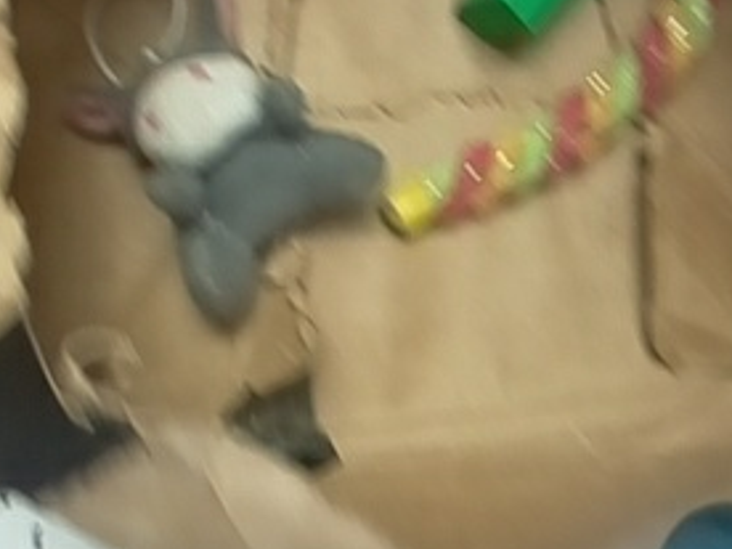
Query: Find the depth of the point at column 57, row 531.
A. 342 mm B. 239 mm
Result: B
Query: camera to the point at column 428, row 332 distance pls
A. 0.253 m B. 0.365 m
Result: A
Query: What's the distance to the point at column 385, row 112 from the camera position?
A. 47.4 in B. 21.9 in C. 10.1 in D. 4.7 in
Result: C
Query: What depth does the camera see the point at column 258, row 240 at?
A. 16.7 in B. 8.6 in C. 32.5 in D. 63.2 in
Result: B
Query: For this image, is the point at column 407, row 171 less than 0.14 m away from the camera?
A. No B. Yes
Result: A
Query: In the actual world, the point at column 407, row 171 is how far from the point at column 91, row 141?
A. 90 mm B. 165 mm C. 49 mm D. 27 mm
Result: A
